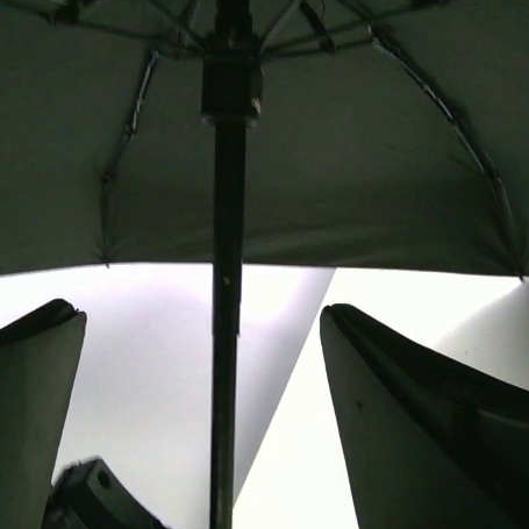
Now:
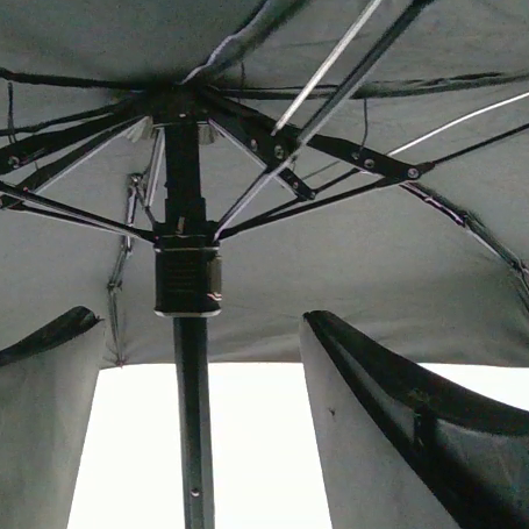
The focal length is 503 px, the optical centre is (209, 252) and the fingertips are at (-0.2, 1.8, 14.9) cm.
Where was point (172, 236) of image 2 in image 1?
[223, 46]
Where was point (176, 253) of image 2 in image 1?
[224, 63]
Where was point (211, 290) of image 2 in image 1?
[254, 95]
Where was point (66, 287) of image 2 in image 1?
[64, 173]
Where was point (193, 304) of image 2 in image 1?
[238, 108]
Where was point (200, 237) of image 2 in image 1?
[248, 49]
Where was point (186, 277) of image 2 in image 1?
[232, 84]
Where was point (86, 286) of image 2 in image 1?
[82, 176]
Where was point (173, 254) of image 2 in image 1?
[222, 64]
